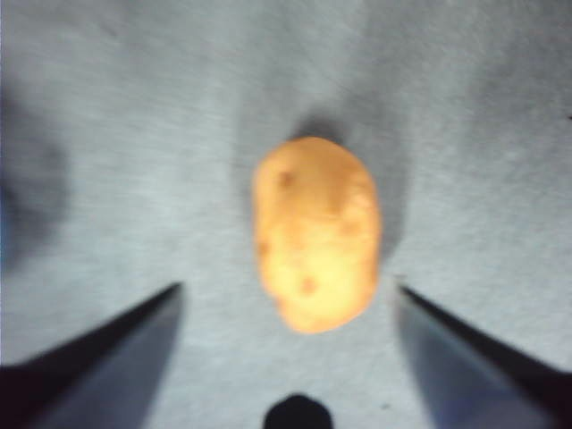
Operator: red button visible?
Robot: No.
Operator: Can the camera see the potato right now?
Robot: Yes.
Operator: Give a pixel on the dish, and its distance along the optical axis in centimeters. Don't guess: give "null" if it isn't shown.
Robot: null
